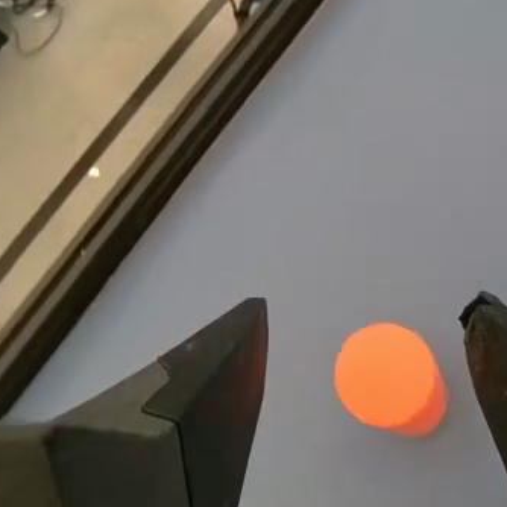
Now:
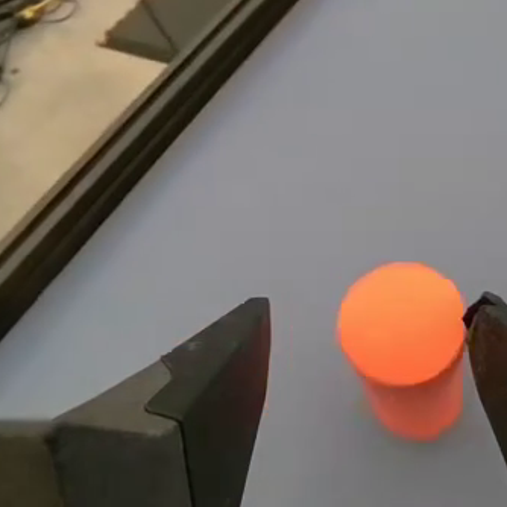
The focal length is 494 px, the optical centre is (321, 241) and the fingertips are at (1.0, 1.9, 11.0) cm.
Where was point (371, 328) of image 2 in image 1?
[359, 377]
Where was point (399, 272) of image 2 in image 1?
[384, 334]
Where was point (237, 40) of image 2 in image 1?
[285, 22]
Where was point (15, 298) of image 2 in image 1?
[84, 293]
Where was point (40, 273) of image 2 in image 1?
[102, 272]
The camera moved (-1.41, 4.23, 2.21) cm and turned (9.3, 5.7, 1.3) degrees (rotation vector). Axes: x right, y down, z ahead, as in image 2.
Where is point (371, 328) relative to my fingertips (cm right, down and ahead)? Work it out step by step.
Match in image 1: (359, 377)
Lens distortion: small
With the camera's turn undone = (359, 377) rotated by (-9.3, -5.7, -1.3) degrees = (315, 467)
Disparity in y = 467 - 328 = 139 px
Pixels from centre = 467 - 241 = 226 px
Depth = (focal length × move down - pixels from centre × move ahead) / disparity = (494 × 4.23 - 226 × 2.21) / 139 = (2089.62 - 499.46) / 139 = 1590.16 / 139 = 11.4 cm
Right of the camera = (x - centre x) × depth / focal length = (371 - 321) × 11.4 / 494 = 1.2 cm
Down from the camera = (y - centre y) × depth / focal length = (328 - 241) × 11.4 / 494 = 2.0 cm
Offset = (right, down, depth) - fingertips = (1.2, 2.0, 11.4) - (1.0, 1.9, 11.0) = (0.2, 0.1, 0.4) cm
Between the fingers? yes
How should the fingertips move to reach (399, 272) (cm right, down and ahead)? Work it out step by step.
Match in image 1: (384, 334)
Lens distortion: small
With the camera's turn undone = (384, 334) rotated by (-9.3, -5.7, -1.3) degrees = (339, 418)
Disparity in y = 418 - 272 = 146 px
Pixels from centre = 418 - 241 = 177 px
Depth = (focal length × move down - pixels from centre × move ahead) / disparity = (494 × 4.23 - 177 × 2.21) / 146 = (2089.62 - 391.17) / 146 = 1698.45 / 146 = 11.6 cm
Right of the camera = (x - centre x) × depth / focal length = (399 - 321) × 11.6 / 494 = 1.8 cm
Down from the camera = (y - centre y) × depth / focal length = (272 - 241) × 11.6 / 494 = 0.7 cm
Offset = (right, down, depth) - fingertips = (1.8, 0.7, 11.6) - (1.0, 1.9, 11.0) = (0.8, -1.2, 0.6) cm
Between the fingers? maybe
